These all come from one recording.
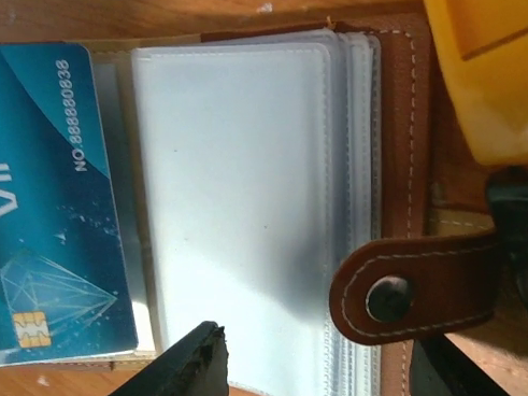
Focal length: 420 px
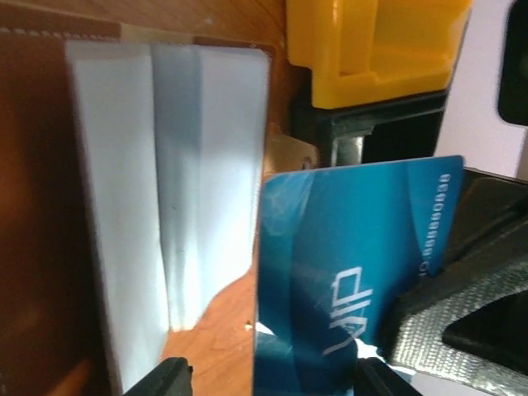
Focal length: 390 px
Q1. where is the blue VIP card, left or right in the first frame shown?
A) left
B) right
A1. A)

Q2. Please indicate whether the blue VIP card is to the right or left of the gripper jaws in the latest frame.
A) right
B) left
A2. A)

